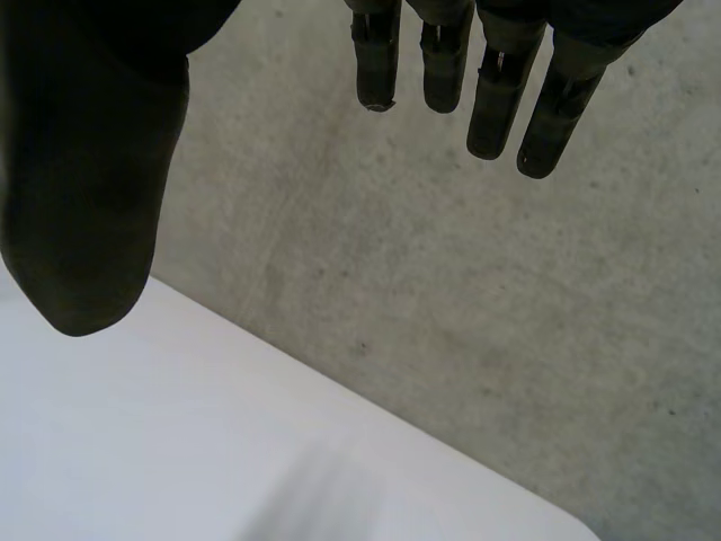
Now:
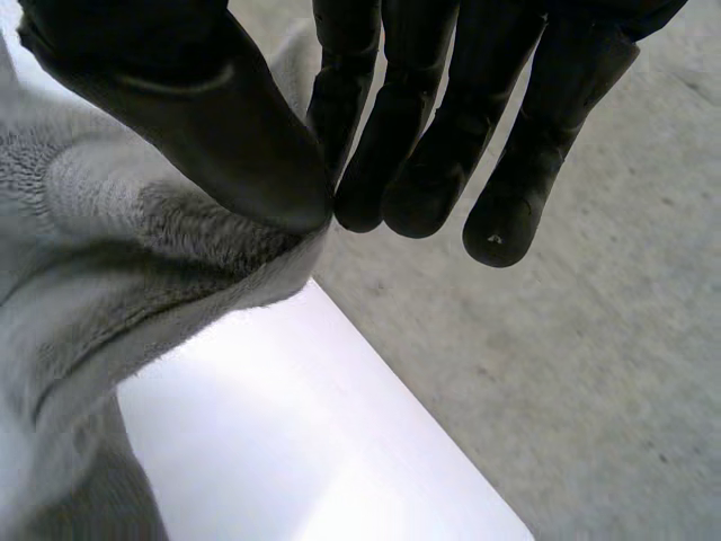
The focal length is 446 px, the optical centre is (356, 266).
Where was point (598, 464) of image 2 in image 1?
[619, 439]
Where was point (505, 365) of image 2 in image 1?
[505, 378]
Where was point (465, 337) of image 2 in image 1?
[460, 365]
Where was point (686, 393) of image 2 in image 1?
[671, 350]
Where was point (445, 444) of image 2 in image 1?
[478, 473]
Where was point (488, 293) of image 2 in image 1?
[467, 317]
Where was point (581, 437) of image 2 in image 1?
[596, 420]
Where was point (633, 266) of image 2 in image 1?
[587, 252]
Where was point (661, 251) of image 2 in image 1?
[607, 231]
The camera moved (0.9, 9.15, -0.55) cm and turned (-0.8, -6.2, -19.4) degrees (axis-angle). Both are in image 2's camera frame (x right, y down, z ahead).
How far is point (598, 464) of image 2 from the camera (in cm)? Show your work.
Match in image 1: (619, 439)
Lens distortion: small
Corrected for the turn = (619, 439) rotated by (0.8, 6.2, 19.4) degrees = (607, 533)
Disparity in y = 533 − 464 = 69 px
Pixels from centre = 533 − 266 = 267 px
Depth = (focal length × move down − pixels from centre × move ahead) ÷ disparity = (446 × 9.15 − 267 × (-0.55)) ÷ 69 = (4080.9 − (-146.85)) ÷ 69 = 4227.75 ÷ 69 = 61.3 cm
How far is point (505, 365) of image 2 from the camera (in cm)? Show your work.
Match in image 1: (505, 378)
Lens distortion: small
Corrected for the turn = (505, 378) rotated by (0.8, 6.2, 19.4) degrees = (512, 428)
Disparity in y = 428 − 365 = 63 px
Pixels from centre = 428 − 266 = 162 px
Depth = (focal length × move down − pixels from centre × move ahead) ÷ disparity = (446 × 9.15 − 162 × (-0.55)) ÷ 63 = (4080.9 − (-89.1)) ÷ 63 = 4170 ÷ 63 = 66.2 cm
